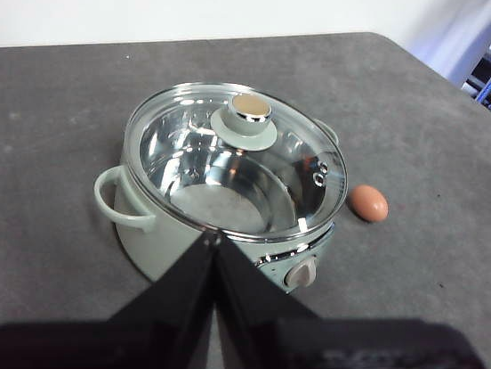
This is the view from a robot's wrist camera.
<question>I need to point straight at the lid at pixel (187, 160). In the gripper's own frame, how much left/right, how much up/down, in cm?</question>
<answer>Move 3.3 centimeters to the left and 11.0 centimeters down.</answer>
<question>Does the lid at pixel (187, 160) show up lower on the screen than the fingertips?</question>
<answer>Nope.</answer>
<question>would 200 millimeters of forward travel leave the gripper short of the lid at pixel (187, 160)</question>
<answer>Yep.</answer>
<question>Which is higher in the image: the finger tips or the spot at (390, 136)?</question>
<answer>The spot at (390, 136) is higher in the image.</answer>
